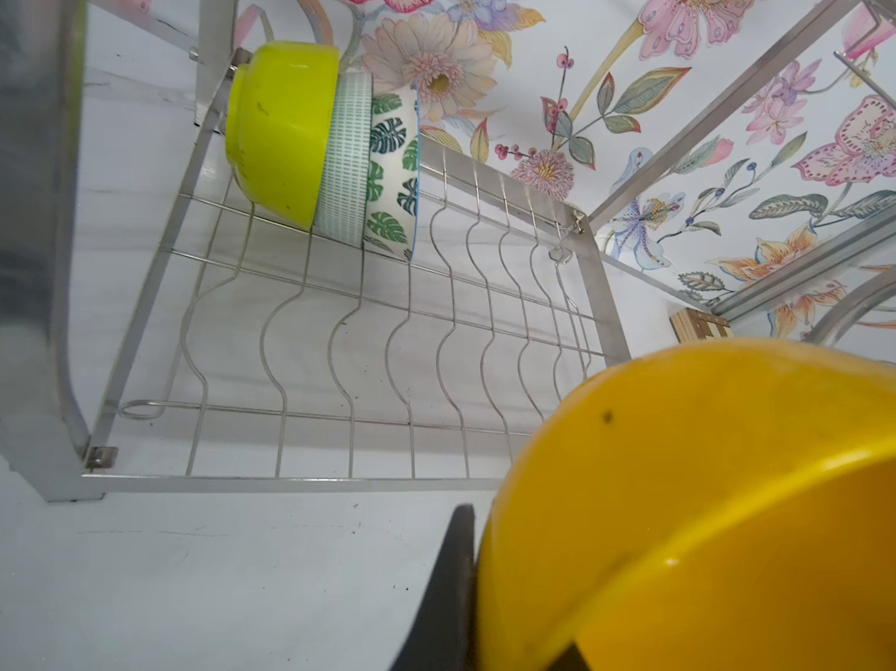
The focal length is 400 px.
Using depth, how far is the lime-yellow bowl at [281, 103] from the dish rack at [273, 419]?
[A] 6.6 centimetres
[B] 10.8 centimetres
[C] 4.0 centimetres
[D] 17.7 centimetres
D
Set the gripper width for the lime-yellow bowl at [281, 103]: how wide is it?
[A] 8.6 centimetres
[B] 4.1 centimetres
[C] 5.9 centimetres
C
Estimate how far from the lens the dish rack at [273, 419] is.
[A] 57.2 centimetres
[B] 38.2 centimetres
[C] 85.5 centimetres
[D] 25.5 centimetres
D
